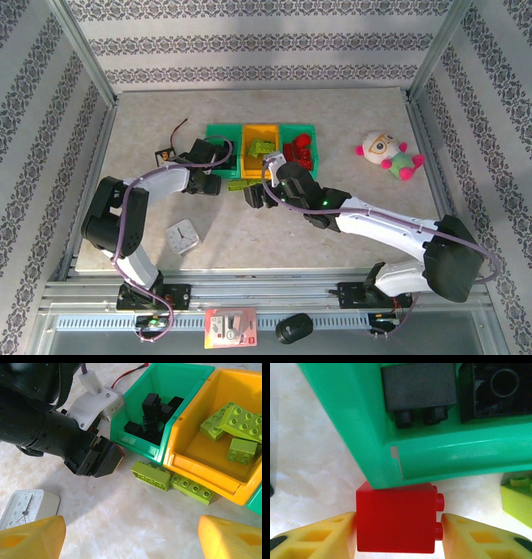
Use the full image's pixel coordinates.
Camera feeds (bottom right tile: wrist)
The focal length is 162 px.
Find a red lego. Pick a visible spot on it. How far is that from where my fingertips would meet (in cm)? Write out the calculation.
Where the fingertips would meet: pixel (399, 521), depth ≈ 9.4 cm
Red lego: pixel (395, 518), depth ≈ 8.0 cm
Ahead = object depth − fingertip depth = 8.0 − 9.4 = -1.4 cm
Right of the fingertips ≈ -0.2 cm
Down from the fingertips ≈ -0.6 cm
Distance = √(ahead² + right² + down²) = √((-1.4)² + (-0.2)² + (-0.6)²) = 1.5 cm
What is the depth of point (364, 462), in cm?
5.8
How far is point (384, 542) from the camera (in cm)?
8.1
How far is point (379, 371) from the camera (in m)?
0.07
